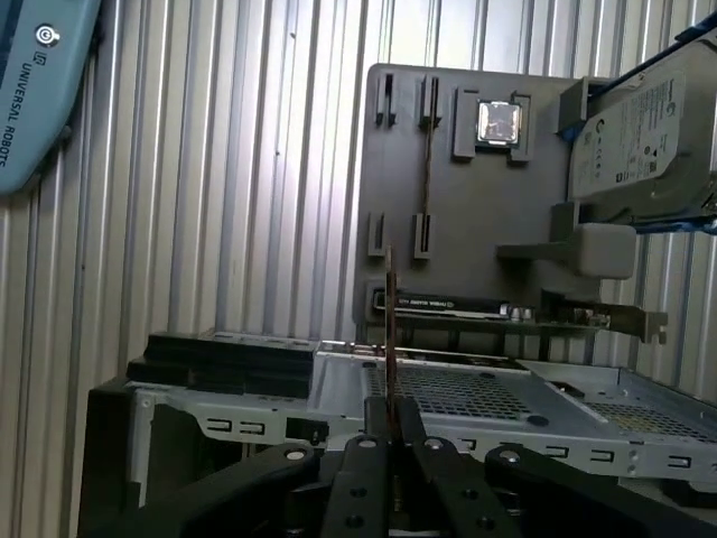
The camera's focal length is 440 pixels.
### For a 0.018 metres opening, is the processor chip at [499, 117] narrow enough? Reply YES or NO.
NO

